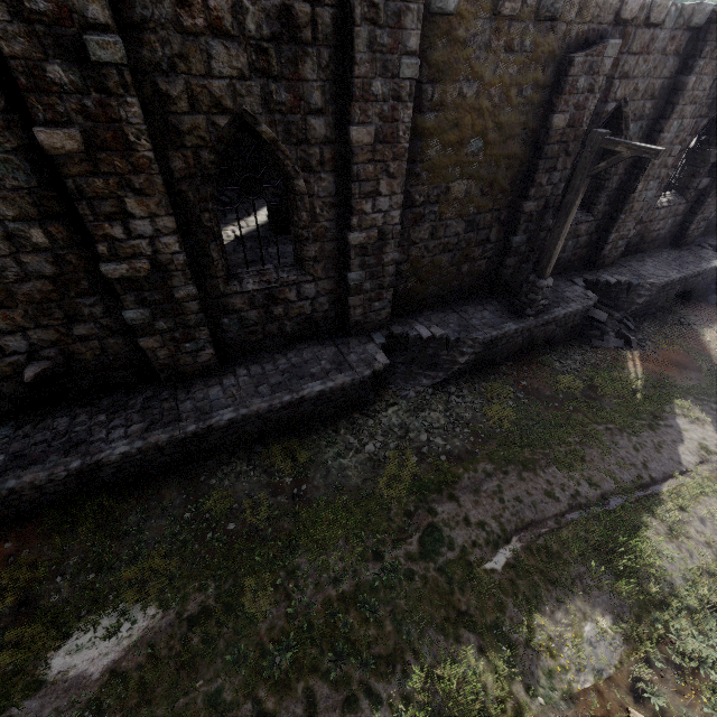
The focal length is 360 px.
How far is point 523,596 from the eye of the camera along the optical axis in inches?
247

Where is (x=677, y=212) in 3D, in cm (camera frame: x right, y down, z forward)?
(1252, -574, 1409)

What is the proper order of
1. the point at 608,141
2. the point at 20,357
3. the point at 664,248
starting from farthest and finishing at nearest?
1. the point at 664,248
2. the point at 608,141
3. the point at 20,357

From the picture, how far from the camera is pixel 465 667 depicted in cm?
548

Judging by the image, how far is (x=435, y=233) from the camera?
941 cm

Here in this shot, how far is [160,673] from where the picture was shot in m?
5.18

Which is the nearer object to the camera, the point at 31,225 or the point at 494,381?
the point at 31,225

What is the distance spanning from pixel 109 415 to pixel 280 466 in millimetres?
3764

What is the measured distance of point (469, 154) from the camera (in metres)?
8.43

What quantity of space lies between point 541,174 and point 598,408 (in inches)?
256

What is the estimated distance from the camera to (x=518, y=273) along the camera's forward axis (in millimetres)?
11500

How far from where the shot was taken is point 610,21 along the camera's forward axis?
7.95 metres

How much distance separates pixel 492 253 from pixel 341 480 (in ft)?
26.0

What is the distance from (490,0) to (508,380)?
8.48 meters

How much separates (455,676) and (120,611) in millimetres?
5306

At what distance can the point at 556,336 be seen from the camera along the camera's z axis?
38.1ft

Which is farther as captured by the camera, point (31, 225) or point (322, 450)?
point (322, 450)

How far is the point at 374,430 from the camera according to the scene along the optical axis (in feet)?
28.6

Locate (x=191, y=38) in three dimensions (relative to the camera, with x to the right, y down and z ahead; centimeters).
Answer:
(-241, -460, 516)

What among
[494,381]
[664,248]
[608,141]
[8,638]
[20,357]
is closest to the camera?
[8,638]

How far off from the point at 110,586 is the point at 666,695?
29.0ft

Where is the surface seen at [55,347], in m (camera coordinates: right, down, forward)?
(-5.90, -0.21, 6.98)
